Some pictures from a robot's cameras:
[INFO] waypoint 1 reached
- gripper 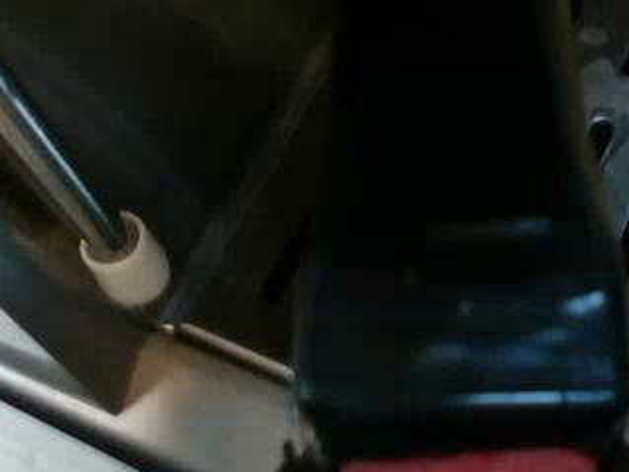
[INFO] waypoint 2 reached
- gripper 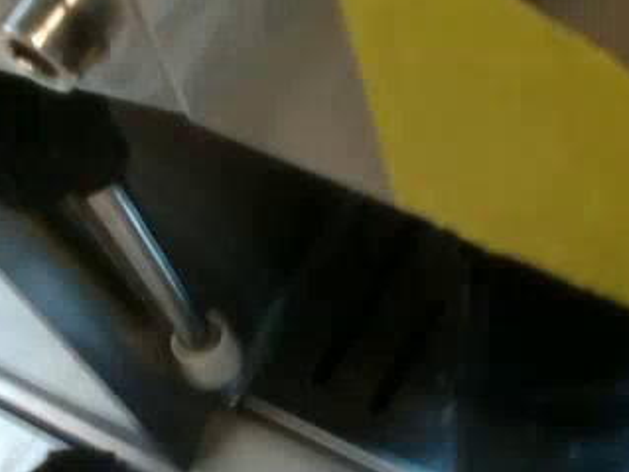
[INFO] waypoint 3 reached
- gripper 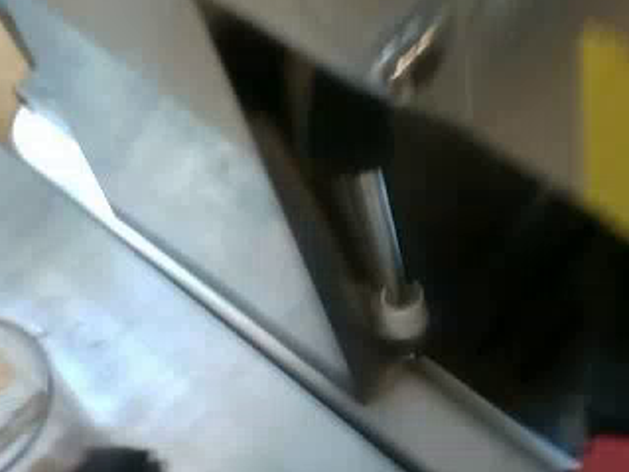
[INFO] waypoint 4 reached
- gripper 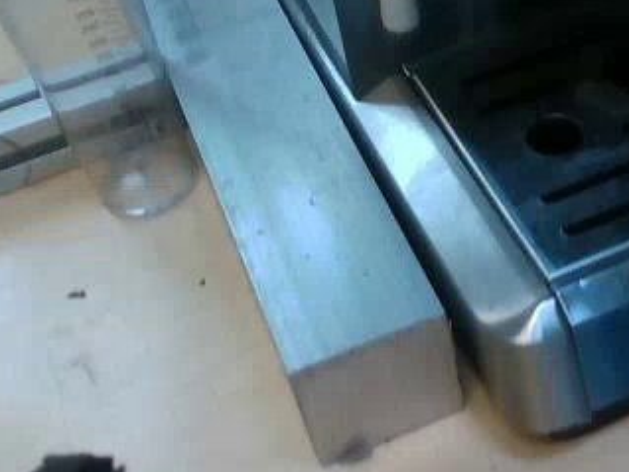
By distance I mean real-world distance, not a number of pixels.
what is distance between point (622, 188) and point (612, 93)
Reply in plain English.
About 4.4 cm.
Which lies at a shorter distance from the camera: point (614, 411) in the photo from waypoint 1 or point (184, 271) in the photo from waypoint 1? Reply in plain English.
The closer one is point (614, 411) in the photo from waypoint 1.
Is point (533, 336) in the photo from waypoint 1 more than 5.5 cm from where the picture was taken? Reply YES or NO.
YES
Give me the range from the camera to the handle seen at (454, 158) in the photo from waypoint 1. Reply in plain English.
It's about 9.8 cm away.
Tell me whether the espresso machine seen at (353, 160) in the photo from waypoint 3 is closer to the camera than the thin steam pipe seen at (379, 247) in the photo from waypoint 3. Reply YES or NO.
YES
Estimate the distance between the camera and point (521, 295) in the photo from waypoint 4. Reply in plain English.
About 34.8 cm.
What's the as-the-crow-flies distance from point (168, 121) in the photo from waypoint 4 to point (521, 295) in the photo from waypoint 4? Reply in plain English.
17.5 cm
